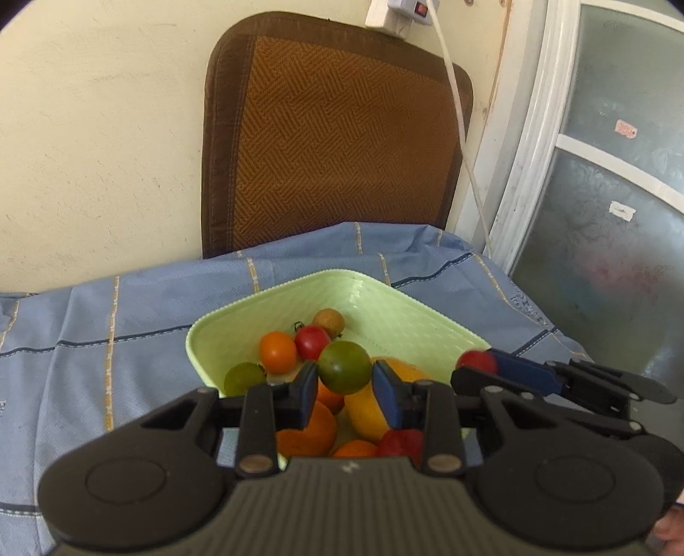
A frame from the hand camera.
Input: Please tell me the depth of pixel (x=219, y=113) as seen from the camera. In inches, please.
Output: 9.9
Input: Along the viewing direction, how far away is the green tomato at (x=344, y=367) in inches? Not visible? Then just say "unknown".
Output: 5.8
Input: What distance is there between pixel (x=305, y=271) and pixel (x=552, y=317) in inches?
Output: 15.9
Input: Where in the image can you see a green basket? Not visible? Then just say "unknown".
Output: (x=398, y=306)
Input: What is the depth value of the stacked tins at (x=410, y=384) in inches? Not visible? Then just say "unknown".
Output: unknown
